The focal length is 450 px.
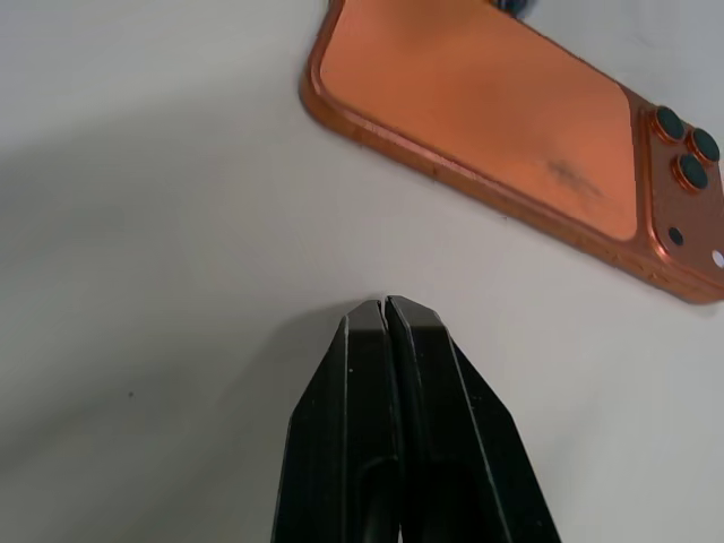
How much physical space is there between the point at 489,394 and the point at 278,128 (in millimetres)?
79

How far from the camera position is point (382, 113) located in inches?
4.36

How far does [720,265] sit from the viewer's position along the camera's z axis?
14.4cm

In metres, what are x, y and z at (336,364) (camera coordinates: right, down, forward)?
(-0.003, 0.014, 0.069)

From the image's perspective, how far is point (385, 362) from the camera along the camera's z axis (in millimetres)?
69

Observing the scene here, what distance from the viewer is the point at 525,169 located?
12.5 cm

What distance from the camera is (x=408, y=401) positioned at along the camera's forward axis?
0.065 metres

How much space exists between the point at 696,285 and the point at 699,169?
0.043m

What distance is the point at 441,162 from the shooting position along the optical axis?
0.114m

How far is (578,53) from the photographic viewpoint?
17.3 centimetres

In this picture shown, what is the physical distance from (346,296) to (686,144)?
0.470ft

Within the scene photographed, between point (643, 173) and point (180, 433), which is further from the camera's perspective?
point (643, 173)

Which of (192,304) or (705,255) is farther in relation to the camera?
(705,255)

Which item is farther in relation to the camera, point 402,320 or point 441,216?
point 441,216

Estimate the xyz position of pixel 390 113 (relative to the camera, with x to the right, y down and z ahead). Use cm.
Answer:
(0.9, -3.9, 11.2)

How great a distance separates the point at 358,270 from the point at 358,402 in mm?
46

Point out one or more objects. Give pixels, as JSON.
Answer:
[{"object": "phone", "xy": [487, 123]}]

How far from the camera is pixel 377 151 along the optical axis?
0.377 ft
